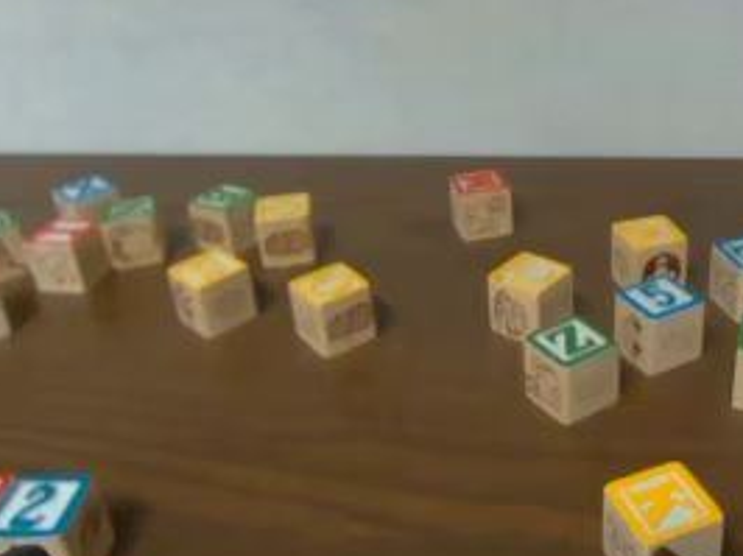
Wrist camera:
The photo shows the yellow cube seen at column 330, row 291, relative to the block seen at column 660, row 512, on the left.
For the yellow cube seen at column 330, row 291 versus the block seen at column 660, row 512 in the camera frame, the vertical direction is up.
